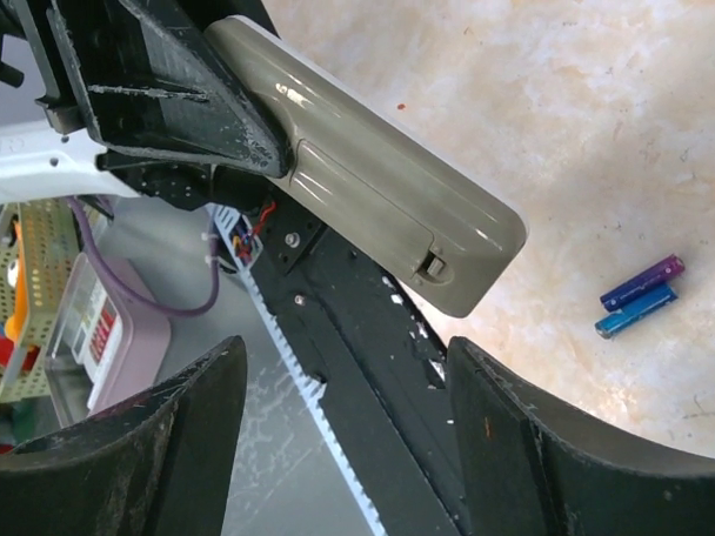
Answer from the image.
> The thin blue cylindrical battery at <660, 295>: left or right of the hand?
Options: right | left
right
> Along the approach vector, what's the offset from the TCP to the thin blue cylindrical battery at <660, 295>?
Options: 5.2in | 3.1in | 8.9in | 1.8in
3.1in
